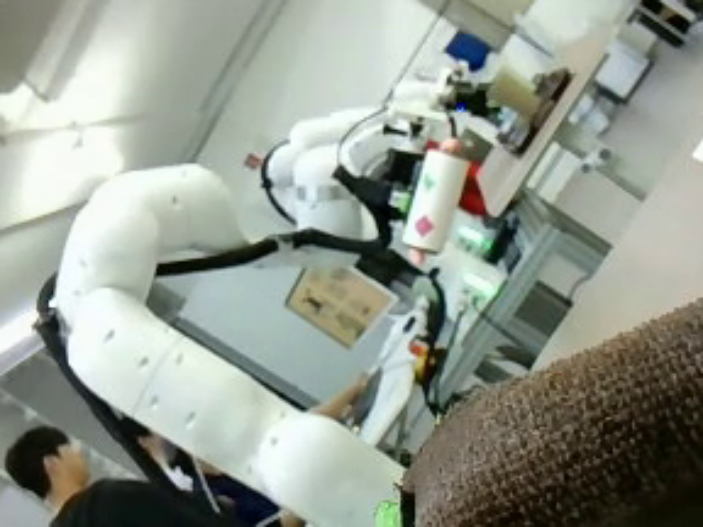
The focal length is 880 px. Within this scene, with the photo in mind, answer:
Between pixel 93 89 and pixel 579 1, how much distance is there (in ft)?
11.155

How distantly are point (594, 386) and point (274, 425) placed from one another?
33.61 inches

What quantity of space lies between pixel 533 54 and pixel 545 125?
382.7cm

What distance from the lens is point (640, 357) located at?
0.392ft

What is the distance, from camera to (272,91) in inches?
236.68

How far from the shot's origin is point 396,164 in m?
1.152

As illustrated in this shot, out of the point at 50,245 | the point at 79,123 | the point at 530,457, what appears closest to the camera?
the point at 530,457

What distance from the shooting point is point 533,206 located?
8.718ft

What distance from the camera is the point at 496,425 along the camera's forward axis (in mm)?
124

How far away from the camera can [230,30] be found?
5.368 meters

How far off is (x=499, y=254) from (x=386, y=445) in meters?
0.667

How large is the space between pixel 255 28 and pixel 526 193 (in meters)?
3.648

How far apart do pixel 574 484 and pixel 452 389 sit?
2.330 metres

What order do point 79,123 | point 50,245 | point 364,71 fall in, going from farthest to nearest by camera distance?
point 364,71
point 50,245
point 79,123

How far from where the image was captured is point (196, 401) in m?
0.950

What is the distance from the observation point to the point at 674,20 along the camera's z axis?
5.241m

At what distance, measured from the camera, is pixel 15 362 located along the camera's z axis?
4652mm

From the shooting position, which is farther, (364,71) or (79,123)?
(364,71)

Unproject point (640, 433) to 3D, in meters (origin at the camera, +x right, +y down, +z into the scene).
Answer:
(0.039, 0.023, 0.114)

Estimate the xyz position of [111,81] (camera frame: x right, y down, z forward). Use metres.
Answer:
(-1.165, -0.877, 4.166)

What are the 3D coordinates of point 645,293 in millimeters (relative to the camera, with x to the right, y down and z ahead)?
(304, 31, 893)

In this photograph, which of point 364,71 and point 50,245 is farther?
point 364,71

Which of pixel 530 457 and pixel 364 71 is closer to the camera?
pixel 530 457
